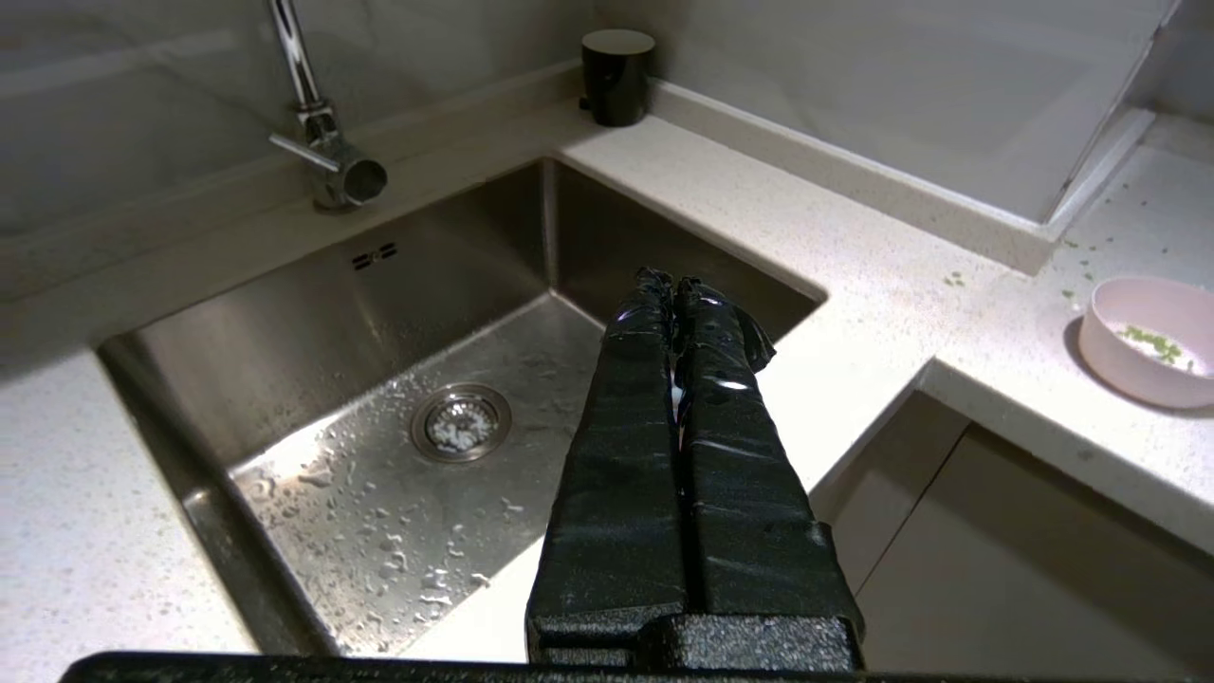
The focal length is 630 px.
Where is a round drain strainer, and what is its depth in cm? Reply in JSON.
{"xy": [461, 418], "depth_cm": 72.0}
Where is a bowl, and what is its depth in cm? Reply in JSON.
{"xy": [1149, 319], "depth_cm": 52.6}
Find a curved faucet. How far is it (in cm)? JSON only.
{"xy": [347, 174], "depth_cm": 56.6}
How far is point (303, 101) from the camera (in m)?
0.568
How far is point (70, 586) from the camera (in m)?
0.357
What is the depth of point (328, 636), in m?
0.546
